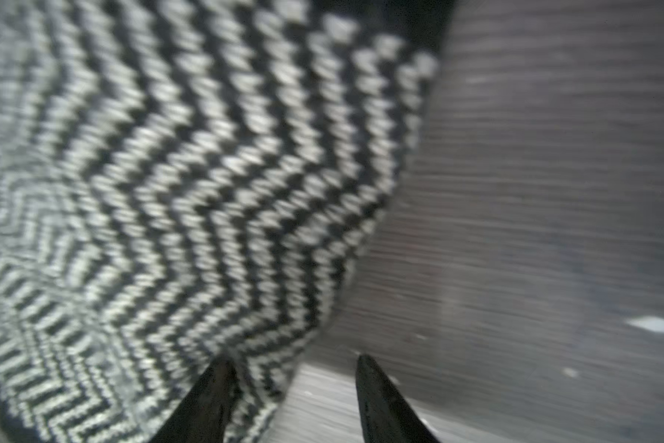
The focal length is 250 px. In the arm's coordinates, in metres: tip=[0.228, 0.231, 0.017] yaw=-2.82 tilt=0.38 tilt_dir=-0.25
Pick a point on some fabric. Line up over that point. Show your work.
Fabric: at (183, 144)
Spot straight below the gripper: (306, 358)
Error right in the picture ≈ -0.023 m
Error up in the picture ≈ 0.075 m
Picture right, in the arm's axes = (cos(yaw), sin(yaw)) = (cos(-2.82), sin(-2.82)) = (-0.949, -0.316)
Picture up, in the arm's axes = (-sin(yaw), cos(yaw)) = (0.316, -0.949)
Move = error right × picture right + error up × picture up = -0.023 × (-0.949, -0.316) + 0.075 × (0.316, -0.949) = (0.046, -0.064) m
New position = tip + move = (0.228, 0.231) + (0.046, -0.064) = (0.274, 0.167) m
Distance to move = √(0.046² + (-0.064)²) = 0.079 m
Already lined up (within 0.02 m)? 0.079 ≥ 0.02, so no
